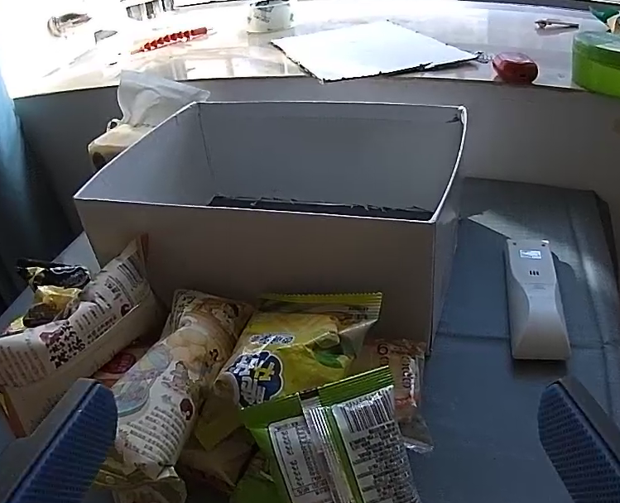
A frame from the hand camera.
**Question:** Distance, the spot at pixel (x=225, y=475) to the white remote seen at (x=535, y=299)?
**Answer:** It comes to 258 mm.

**Question:** Can you tell how far the green packet seen at (x=365, y=494) is from the camera?
**Answer:** It's roughly 231 mm from the lens.

**Question:** how far the green packet seen at (x=365, y=494) from the spot at pixel (x=461, y=93)
**Answer:** Just about 443 mm.

